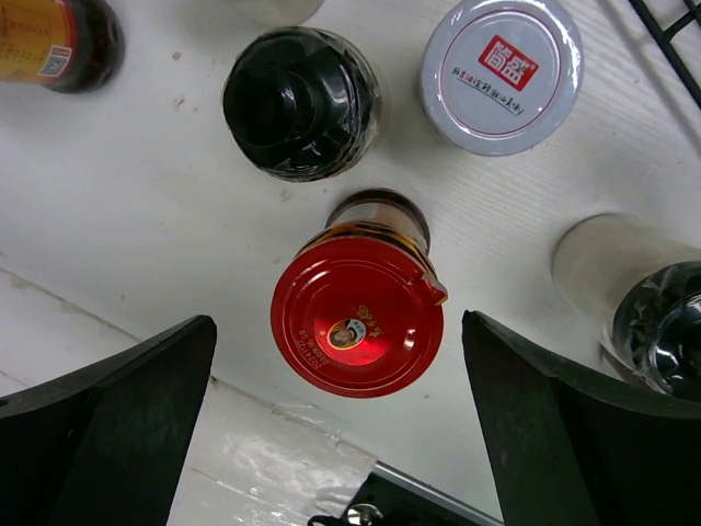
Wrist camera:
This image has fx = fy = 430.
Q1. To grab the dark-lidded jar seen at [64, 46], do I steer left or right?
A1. left

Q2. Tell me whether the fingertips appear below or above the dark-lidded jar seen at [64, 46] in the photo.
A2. below

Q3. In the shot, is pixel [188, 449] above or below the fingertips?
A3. below

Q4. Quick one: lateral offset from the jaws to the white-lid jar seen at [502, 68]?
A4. 6.2 cm to the right

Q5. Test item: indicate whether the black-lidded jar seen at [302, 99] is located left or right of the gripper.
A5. left

